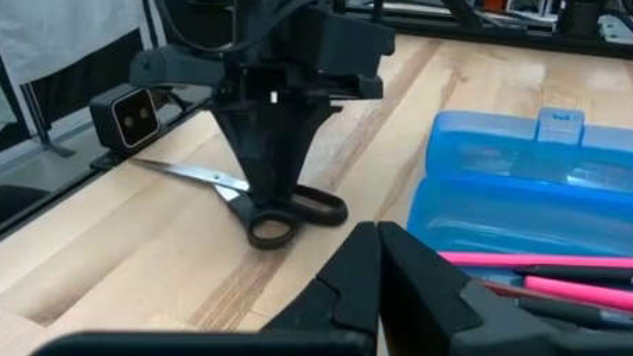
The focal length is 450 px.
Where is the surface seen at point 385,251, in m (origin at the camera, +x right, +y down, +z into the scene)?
(0.013, 0.014, 0.087)

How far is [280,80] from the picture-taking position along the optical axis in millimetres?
260

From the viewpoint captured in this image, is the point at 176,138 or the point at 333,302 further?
the point at 176,138

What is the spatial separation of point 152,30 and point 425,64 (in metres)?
2.267

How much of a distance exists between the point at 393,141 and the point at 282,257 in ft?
0.554

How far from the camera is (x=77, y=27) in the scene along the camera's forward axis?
2097 mm

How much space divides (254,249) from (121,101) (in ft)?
0.597

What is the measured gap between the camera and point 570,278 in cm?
24.7

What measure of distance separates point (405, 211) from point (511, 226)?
7.1cm

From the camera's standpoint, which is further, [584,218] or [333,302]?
[584,218]

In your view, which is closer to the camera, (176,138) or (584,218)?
(584,218)

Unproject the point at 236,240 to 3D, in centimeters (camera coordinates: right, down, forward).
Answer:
(-5.2, 4.1, 30.1)

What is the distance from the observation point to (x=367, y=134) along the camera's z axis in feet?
1.357

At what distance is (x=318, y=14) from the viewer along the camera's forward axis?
0.786 ft

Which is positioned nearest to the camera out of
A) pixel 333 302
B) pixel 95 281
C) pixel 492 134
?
pixel 333 302

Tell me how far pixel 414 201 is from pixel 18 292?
0.817ft

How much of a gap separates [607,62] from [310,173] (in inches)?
17.35

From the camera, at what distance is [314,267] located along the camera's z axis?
278 millimetres

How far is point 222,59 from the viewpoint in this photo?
0.836 ft

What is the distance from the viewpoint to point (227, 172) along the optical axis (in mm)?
370

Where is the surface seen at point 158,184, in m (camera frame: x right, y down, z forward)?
(-0.124, 0.005, 0.359)

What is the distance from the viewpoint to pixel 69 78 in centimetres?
214.0

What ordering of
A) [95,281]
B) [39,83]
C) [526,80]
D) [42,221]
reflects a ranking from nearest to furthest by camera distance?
[95,281] → [42,221] → [526,80] → [39,83]
